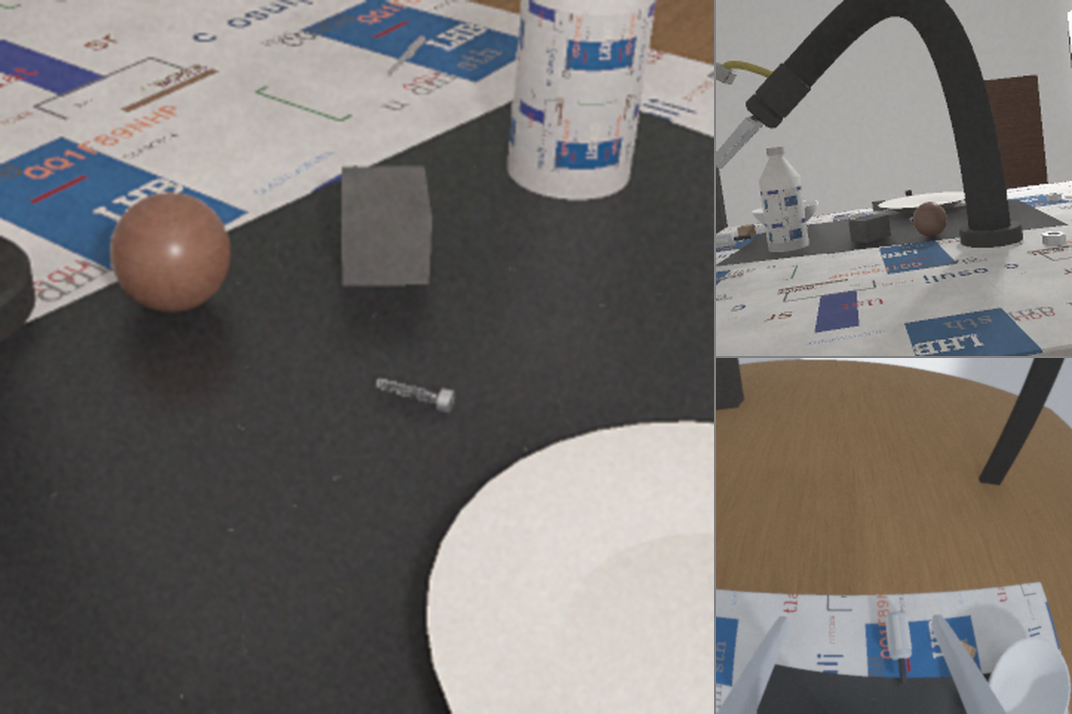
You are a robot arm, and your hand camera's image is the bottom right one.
Q: Can you measure the bowl seen at (x=1033, y=684) to the screwdriver seen at (x=898, y=640)?
A: 16.2 inches B: 8.7 inches
A: B: 8.7 inches
Q: Can you measure pixel (x=861, y=506) to pixel (x=810, y=411)?
A: 13.6 inches B: 31.9 inches C: 48.9 inches D: 20.8 inches
A: C: 48.9 inches
Q: Can you measure pixel (x=884, y=584) to pixel (x=1018, y=405)?
A: 50.8 inches B: 32.5 inches C: 20.8 inches
A: A: 50.8 inches
Q: Can you measure pixel (x=761, y=517) to pixel (x=765, y=562)?
A: 11.1 inches B: 22.7 inches C: 15.9 inches
A: A: 11.1 inches
Q: Camera distance of pixel (x=761, y=517)?
A: 45.8 inches B: 70.9 inches
A: A: 45.8 inches
Q: Which is further off, pixel (x=1018, y=405) or the bowl seen at (x=1033, y=684)?
A: the bowl seen at (x=1033, y=684) B: pixel (x=1018, y=405)
A: B: pixel (x=1018, y=405)
Q: How far from the camera would you say pixel (x=966, y=571) is?
A: 89.4 inches B: 163.5 inches C: 48.9 inches
A: C: 48.9 inches
